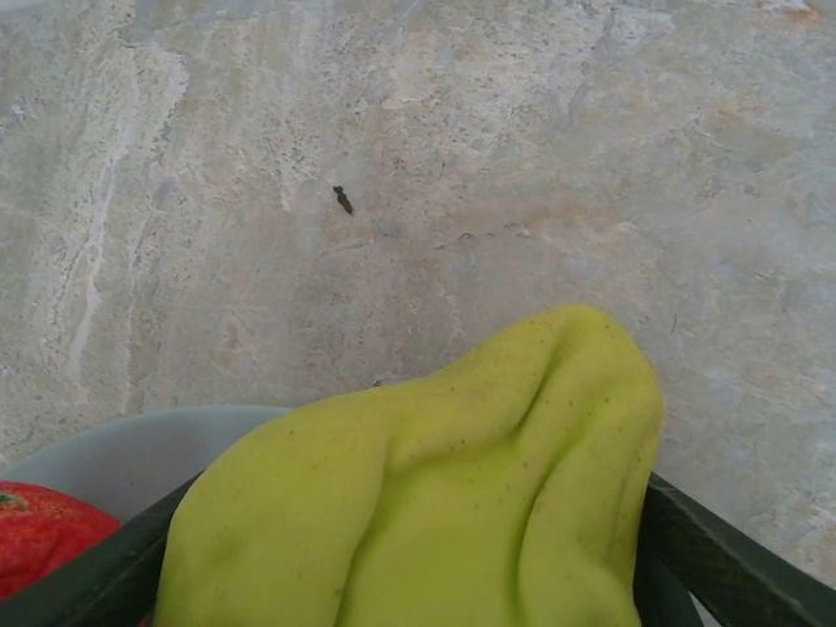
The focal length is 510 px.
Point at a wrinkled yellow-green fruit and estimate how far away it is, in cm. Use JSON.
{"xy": [433, 482], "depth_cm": 6.7}
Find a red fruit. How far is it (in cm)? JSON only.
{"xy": [33, 529], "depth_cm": 8.6}
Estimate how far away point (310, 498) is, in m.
0.061
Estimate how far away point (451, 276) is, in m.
0.120
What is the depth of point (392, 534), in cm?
6.3
